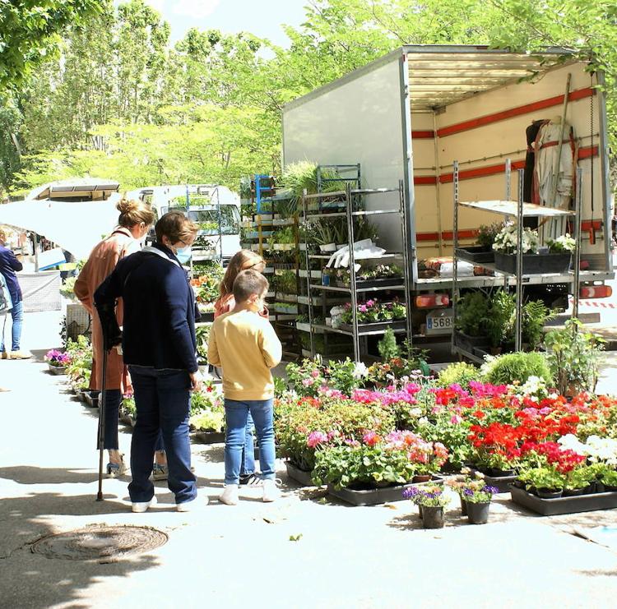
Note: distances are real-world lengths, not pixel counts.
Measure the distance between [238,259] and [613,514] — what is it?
3123 mm

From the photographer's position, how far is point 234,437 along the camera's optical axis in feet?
21.6

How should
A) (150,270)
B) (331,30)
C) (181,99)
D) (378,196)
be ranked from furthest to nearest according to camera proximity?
(181,99), (331,30), (378,196), (150,270)

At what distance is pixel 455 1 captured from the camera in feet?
65.7

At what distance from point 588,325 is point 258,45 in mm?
15180

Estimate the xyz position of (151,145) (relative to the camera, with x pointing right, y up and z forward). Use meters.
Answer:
(-6.44, 6.52, 38.97)

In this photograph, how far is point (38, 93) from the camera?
5688 centimetres

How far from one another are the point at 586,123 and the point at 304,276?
413 cm

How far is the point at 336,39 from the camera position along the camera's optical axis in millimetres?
21750

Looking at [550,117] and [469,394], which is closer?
[469,394]

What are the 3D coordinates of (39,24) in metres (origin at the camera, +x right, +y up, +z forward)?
(-3.58, 3.74, 12.65)

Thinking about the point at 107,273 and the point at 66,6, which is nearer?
the point at 107,273

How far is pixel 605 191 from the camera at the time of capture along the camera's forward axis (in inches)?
444

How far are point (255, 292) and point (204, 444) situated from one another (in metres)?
2.57

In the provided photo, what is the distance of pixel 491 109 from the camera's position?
48.2ft

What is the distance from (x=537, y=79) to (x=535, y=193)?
1.55 m

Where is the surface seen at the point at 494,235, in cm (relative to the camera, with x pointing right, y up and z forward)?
(213, 79, 1089)

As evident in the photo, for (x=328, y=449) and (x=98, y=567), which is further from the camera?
(x=328, y=449)

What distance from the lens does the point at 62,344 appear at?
15.9 meters

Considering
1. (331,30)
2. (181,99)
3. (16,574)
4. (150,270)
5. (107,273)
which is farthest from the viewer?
(181,99)

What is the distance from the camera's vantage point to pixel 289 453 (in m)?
7.30

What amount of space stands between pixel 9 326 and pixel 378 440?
50.0 ft

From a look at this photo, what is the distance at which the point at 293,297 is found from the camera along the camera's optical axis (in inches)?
539
